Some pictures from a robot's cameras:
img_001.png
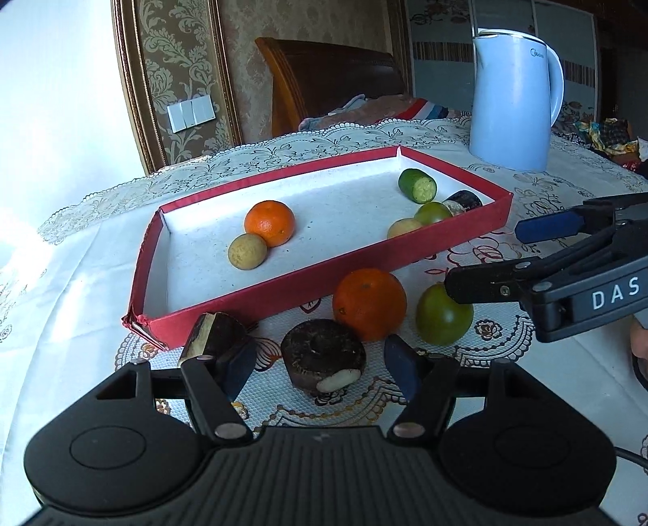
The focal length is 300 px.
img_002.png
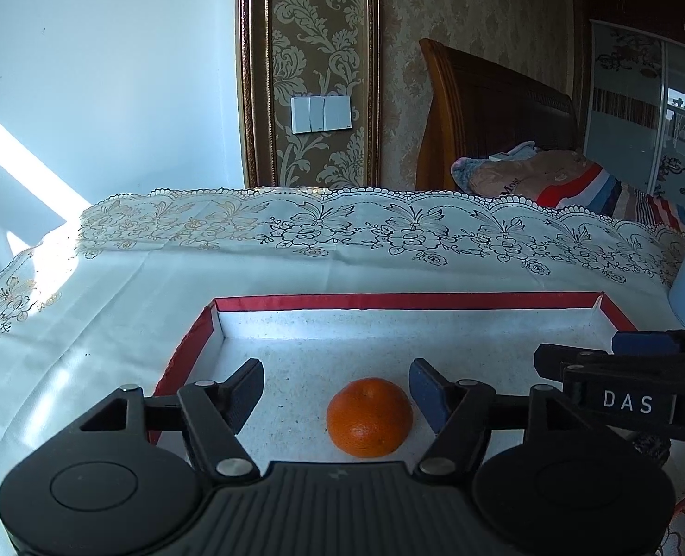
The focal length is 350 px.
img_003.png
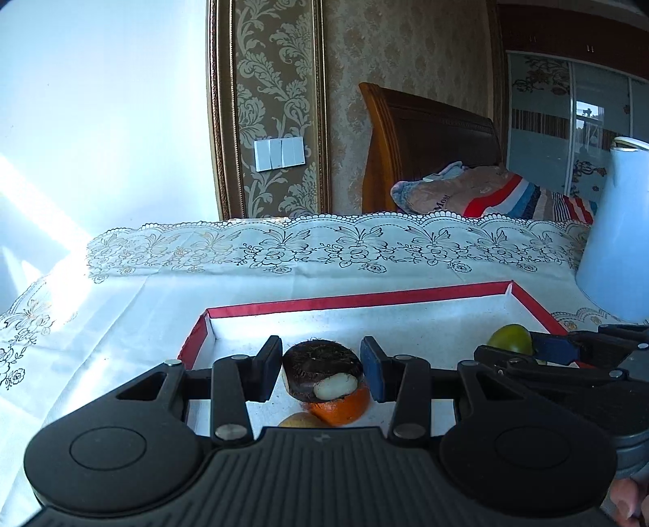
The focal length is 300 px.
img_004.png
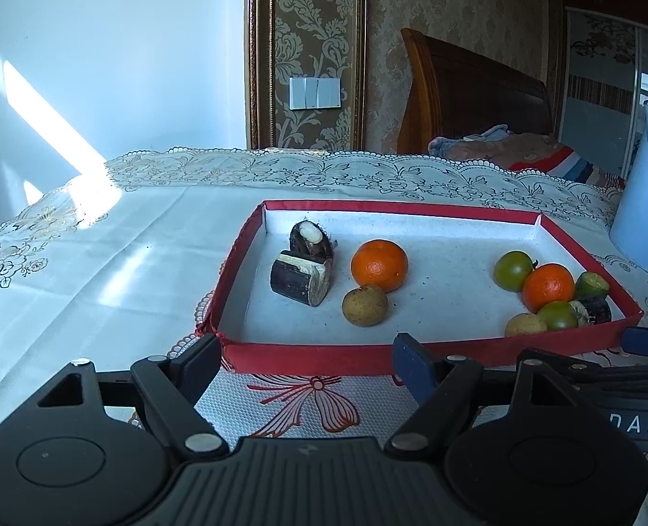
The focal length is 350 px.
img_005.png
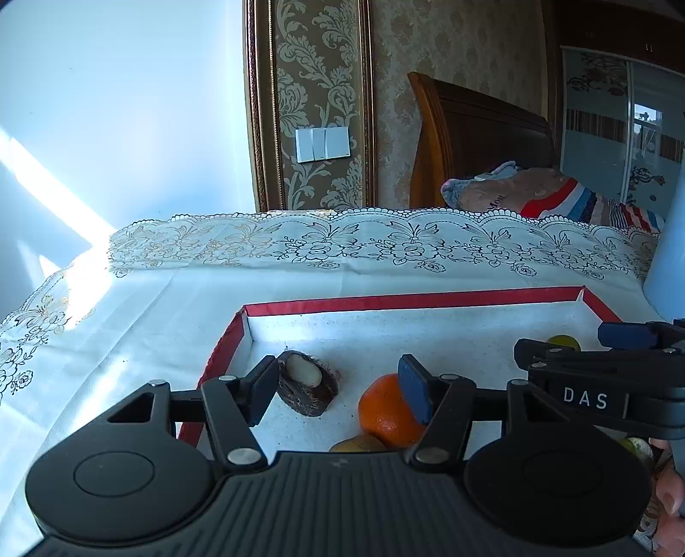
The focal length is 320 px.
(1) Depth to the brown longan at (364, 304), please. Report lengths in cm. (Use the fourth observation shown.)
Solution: 22.7 centimetres
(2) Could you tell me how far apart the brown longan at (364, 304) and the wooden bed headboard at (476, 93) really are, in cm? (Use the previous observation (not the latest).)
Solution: 149.7 centimetres
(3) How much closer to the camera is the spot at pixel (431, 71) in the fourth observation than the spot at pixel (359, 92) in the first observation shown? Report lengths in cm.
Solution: 50.7 centimetres
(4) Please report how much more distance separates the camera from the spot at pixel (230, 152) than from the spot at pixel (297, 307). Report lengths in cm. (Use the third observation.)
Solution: 46.8 centimetres
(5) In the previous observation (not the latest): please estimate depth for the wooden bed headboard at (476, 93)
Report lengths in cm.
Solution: 132.6 centimetres
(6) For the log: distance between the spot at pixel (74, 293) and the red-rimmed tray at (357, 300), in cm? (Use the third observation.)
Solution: 40.4 centimetres
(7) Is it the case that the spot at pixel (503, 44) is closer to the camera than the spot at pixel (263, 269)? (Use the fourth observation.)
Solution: nope
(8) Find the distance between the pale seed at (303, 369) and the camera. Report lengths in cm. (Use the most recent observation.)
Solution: 17.3 centimetres
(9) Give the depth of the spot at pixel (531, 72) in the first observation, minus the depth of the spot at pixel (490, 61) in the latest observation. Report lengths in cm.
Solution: -97.9 centimetres
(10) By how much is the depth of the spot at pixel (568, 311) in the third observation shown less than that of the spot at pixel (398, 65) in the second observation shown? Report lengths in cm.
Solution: 65.4 centimetres
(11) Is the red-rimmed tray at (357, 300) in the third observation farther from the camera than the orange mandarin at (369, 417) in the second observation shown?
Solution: yep
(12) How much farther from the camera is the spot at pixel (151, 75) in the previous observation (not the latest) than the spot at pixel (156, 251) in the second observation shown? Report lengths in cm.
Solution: 32.0 centimetres
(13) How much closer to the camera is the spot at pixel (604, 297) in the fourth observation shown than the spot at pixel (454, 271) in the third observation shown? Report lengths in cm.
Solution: 14.7 centimetres
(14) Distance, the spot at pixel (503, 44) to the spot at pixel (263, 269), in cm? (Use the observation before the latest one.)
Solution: 208.6 centimetres
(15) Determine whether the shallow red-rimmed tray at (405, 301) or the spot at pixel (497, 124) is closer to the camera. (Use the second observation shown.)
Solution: the shallow red-rimmed tray at (405, 301)
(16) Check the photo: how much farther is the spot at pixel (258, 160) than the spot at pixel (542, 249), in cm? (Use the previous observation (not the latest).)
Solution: 24.6 centimetres
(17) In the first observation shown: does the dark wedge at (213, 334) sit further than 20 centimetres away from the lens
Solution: nope
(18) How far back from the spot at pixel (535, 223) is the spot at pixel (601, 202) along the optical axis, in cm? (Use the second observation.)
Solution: 75.5 centimetres
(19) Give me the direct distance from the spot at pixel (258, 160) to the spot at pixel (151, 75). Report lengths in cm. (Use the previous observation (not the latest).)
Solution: 40.7 centimetres
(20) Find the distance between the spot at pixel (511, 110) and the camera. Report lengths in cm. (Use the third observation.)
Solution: 265.2 centimetres
